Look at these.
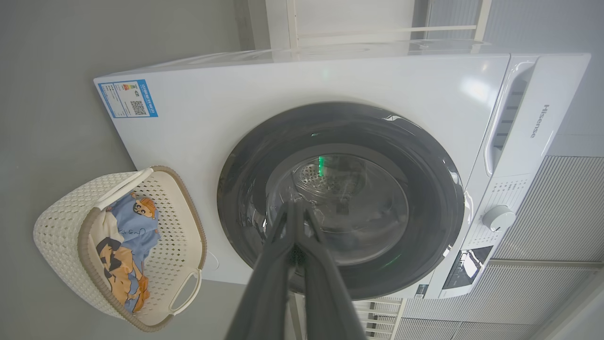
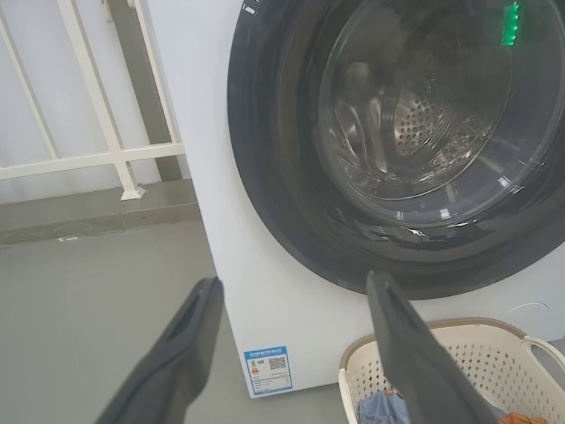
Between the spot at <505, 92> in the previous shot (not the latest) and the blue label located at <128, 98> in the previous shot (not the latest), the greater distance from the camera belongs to the blue label located at <128, 98> in the previous shot (not the latest).
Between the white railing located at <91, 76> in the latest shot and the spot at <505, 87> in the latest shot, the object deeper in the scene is the white railing located at <91, 76> in the latest shot.
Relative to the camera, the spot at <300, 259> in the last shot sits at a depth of 17.4 inches.
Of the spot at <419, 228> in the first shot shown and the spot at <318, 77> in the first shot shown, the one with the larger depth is the spot at <419, 228> in the first shot shown.
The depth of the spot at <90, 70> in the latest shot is 36.3 inches.
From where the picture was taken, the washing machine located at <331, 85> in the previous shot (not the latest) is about 13.8 inches away.
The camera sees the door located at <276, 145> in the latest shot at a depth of 15.2 inches.
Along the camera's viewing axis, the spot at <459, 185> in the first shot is 15.6 inches out.
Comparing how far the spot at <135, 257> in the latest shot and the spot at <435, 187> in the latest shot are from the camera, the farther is the spot at <135, 257> in the latest shot.
